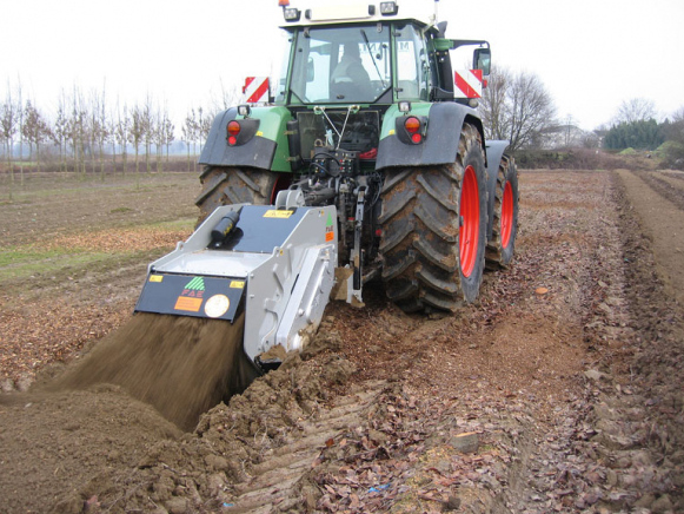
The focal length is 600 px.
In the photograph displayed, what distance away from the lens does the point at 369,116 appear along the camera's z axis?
16.8ft

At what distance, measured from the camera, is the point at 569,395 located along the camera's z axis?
352 centimetres

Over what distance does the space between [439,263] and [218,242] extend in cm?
164

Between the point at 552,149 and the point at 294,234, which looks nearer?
the point at 294,234

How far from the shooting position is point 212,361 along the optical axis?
327cm

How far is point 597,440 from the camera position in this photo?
2.91m

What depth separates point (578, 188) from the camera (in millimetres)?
21757

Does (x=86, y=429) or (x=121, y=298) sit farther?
(x=121, y=298)

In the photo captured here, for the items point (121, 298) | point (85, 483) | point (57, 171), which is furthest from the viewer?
point (57, 171)

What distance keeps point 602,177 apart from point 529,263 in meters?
24.2

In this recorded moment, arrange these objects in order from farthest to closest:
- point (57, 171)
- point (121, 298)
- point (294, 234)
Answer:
point (57, 171)
point (121, 298)
point (294, 234)

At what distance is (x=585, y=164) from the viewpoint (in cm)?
4063

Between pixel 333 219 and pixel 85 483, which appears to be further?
pixel 333 219

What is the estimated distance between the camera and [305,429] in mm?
3151

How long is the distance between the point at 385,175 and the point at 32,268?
196 inches

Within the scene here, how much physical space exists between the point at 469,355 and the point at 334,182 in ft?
5.87

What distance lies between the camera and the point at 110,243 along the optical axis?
30.7 feet

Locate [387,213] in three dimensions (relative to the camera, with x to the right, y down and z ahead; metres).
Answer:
(0.34, -0.32, 4.49)

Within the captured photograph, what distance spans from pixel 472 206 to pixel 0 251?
6.85 meters

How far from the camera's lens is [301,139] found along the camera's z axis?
5183 mm

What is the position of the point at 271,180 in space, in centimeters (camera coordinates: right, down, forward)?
(-59, -63, 498)

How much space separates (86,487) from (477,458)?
167cm

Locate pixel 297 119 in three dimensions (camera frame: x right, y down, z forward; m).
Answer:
(-0.39, -1.20, 5.21)
